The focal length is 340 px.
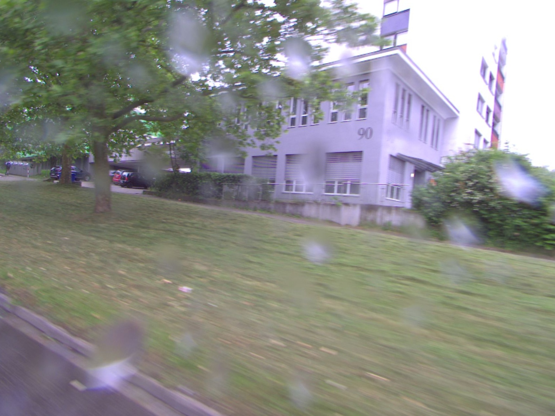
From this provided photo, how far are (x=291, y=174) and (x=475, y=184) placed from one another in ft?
34.2

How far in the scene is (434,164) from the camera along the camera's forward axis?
23193 millimetres

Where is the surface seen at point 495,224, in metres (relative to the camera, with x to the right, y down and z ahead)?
(8.33, 0.59, 12.91)

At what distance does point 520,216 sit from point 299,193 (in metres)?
11.0

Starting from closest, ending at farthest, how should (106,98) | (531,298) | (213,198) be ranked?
(531,298), (106,98), (213,198)

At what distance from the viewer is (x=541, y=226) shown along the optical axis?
12.1 meters

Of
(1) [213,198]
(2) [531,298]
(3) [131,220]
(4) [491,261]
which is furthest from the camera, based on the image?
(1) [213,198]

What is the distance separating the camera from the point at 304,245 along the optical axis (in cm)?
838

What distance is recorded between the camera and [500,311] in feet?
15.0

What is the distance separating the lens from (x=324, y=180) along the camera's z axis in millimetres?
19350

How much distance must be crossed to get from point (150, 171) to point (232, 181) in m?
32.1

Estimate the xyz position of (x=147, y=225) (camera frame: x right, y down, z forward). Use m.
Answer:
(-3.74, 0.48, 9.97)

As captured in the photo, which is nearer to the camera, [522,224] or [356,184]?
[522,224]

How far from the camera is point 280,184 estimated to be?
70.2 feet

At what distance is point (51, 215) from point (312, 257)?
8.85 m

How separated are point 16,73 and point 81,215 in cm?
699

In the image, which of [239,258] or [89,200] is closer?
[239,258]

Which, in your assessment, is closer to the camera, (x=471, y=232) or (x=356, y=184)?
(x=471, y=232)

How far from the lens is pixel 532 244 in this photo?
40.5ft

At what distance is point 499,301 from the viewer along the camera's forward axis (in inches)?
201

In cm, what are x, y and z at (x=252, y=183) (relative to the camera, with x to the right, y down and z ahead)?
(-147, -138, 1998)

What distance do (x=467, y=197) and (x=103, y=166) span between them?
12960 millimetres

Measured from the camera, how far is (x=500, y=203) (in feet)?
41.5
